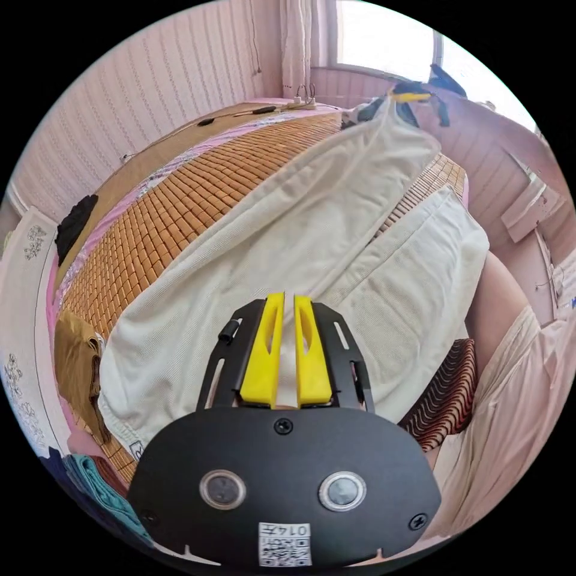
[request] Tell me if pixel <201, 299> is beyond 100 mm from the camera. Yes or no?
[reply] Yes
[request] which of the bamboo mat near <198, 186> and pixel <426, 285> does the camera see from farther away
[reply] The bamboo mat near <198, 186>
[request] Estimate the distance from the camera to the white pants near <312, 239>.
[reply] 267 mm
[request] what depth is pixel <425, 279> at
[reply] 235 mm
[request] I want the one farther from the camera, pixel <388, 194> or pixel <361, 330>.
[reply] Pixel <388, 194>
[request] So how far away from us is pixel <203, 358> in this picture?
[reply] 203 mm
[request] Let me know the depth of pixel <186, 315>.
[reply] 223 mm
